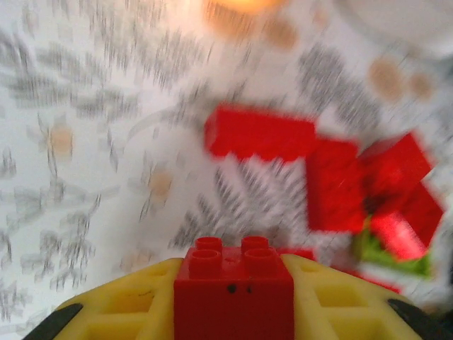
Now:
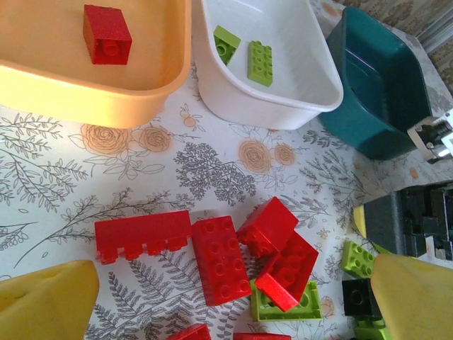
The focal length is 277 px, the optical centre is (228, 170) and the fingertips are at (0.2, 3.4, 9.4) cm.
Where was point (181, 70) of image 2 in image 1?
out of view
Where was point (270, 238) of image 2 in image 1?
[398, 177]
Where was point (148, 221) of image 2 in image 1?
[271, 123]
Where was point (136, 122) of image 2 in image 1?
[264, 6]
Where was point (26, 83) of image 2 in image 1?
out of view
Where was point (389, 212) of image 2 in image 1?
out of view
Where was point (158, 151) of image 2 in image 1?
[281, 48]
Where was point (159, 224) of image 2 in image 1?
[281, 129]
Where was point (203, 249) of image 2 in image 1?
[319, 170]
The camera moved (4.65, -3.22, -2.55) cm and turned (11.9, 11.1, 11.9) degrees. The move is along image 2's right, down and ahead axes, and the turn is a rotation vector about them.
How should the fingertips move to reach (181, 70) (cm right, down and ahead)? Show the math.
Match in image 1: out of view, so can't triangulate
Estimated depth ≈ 21.3 cm
Right of the camera = (x − centre x) × depth ÷ focal length = (181 − 228) × 21.3 ÷ 277 = -3.6 cm
Down from the camera = (y − centre y) × depth ÷ focal length = (70 − 170) × 21.3 ÷ 277 = -7.7 cm
Offset = (right, down, depth) − fingertips = (-3.6, -7.7, 21.3) − (0.2, 3.4, 9.4) = (-3.8, -11.1, 11.9) cm
Between the fingers? no
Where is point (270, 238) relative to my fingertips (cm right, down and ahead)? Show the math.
Match in image 1: (398, 177)
Lens distortion: small
Without the rotation = (398, 177) rotated by (-11.9, -11.1, -11.9) degrees = (337, 204)
Disparity in x = 337 − 270 = 67 px
Pixels from centre = 337 − 228 = 109 px
Depth = (focal length × move right − pixels from centre × move ahead) ÷ disparity = (277 × 4.65 − 109 × (-2.55)) ÷ 67 = (1288.05 − (-277.95)) ÷ 67 = 1566 ÷ 67 = 23.4 cm
Right of the camera = (x − centre x) × depth ÷ focal length = (270 − 228) × 23.4 ÷ 277 = 3.5 cm
Down from the camera = (y − centre y) × depth ÷ focal length = (238 − 170) × 23.4 ÷ 277 = 5.7 cm
Offset = (right, down, depth) − fingertips = (3.5, 5.7, 23.4) − (0.2, 3.4, 9.4) = (3.3, 2.3, 14.0) cm
Between the fingers? no
